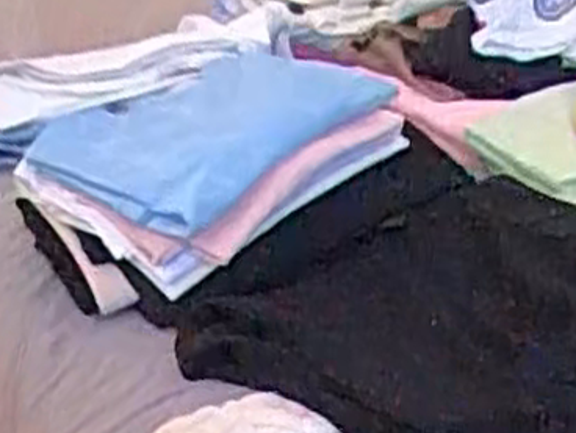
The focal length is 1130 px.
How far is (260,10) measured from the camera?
3.860 feet

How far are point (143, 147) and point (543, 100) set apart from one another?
31.6 centimetres

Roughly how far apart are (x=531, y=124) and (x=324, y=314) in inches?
10.97

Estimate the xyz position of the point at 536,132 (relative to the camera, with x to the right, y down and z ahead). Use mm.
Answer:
(183, -62, 856)

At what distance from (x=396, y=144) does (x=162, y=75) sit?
9.96 inches

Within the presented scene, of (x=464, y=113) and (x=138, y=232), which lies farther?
(x=464, y=113)

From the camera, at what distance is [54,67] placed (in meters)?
1.009

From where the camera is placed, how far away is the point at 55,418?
670mm

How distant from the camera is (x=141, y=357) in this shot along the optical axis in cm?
67.7

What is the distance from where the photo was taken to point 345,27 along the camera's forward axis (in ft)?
3.671

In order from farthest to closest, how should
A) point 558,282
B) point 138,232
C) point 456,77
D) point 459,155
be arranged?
point 456,77 > point 459,155 > point 138,232 > point 558,282

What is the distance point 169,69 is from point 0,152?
165 millimetres

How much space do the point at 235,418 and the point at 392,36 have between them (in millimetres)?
559

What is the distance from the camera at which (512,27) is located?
98.8 centimetres

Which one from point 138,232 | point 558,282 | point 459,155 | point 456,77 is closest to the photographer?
point 558,282

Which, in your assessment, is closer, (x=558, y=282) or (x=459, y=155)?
(x=558, y=282)

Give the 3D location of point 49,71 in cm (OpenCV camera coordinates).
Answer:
(-21.1, -12.8, 100.3)

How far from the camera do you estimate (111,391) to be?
0.666m

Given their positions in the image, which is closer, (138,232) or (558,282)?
(558,282)

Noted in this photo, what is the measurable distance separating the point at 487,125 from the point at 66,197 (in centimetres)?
34.0

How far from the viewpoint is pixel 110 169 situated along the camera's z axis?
0.711m

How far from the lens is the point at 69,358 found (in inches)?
27.84

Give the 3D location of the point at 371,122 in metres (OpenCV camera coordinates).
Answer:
(0.053, -0.060, 0.737)
